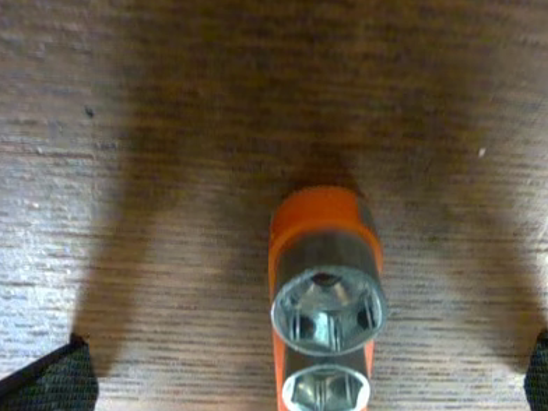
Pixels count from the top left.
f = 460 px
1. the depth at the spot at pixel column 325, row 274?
About 6.4 cm.
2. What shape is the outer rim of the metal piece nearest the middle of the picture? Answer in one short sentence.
Its outer rim is round.
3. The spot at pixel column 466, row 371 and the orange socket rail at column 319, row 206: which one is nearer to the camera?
the orange socket rail at column 319, row 206
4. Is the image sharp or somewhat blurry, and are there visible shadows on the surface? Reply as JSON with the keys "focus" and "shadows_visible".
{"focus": "somewhat blurry", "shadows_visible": true}
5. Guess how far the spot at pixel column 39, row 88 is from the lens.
I'd estimate 7.3 cm.
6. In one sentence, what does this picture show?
Two shiny metal sockets sit in a line on an orange holder, which rests on a dark wood-grain surface, with black gripper tips at the lower corners.
